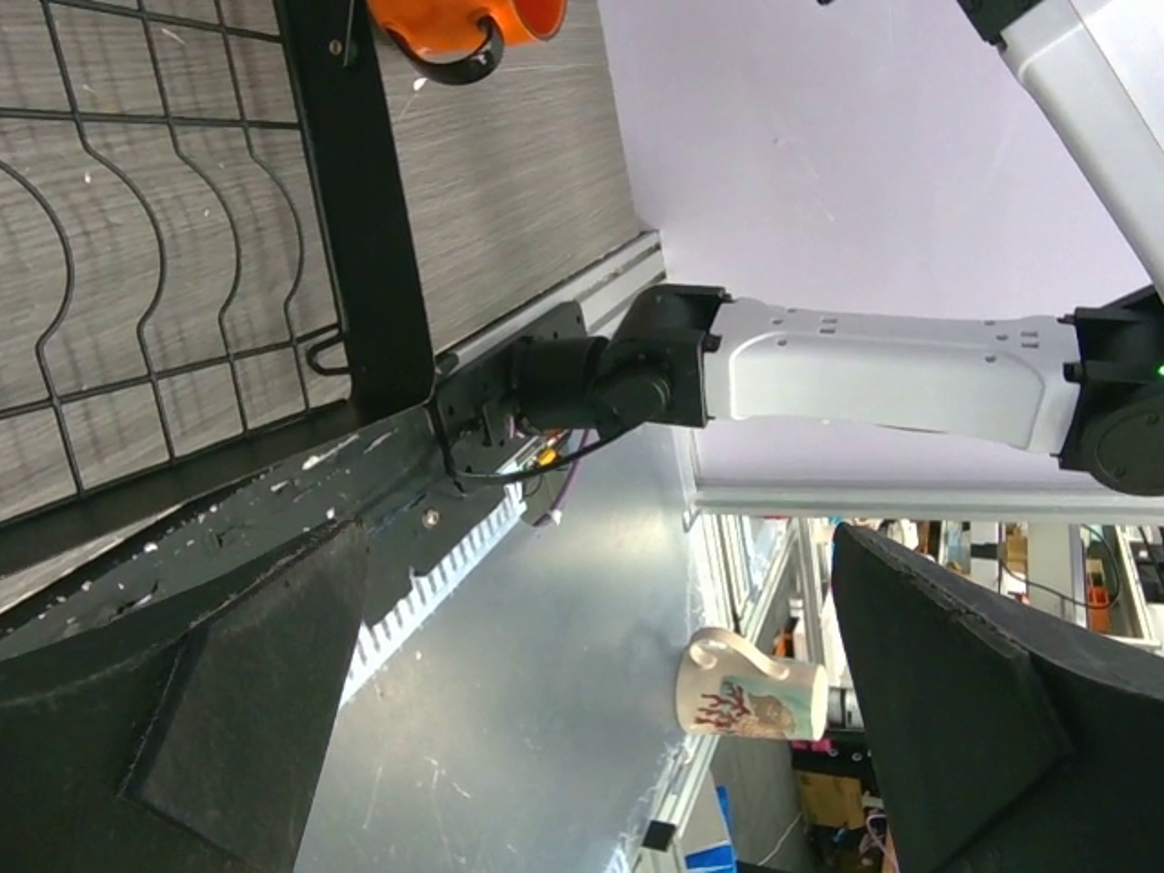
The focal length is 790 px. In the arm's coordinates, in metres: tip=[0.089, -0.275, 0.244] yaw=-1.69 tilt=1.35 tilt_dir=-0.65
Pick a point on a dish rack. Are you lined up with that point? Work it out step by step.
Dish rack: pixel (126, 240)
Where the gripper would land if lowered vertically: (11, 535)
Error right in the image: about 0.038 m
Error up in the image: about 0.105 m
Image right, in the arm's axes = (cos(yaw), sin(yaw)) = (cos(-1.69), sin(-1.69)) = (-0.119, -0.993)
Image up, in the arm's axes = (-sin(yaw), cos(yaw)) = (0.993, -0.119)
Move = error right * image right + error up * image up = 0.038 * (-0.119, -0.993) + 0.105 * (0.993, -0.119) = (0.100, -0.050) m
Goal = tip + move = (0.089, -0.275) + (0.100, -0.050) = (0.189, -0.325) m
Distance to move = sqrt(0.100^2 + (-0.050)^2) = 0.112 m
Lined up (within 0.02 m)? 0.112 >= 0.02, so no
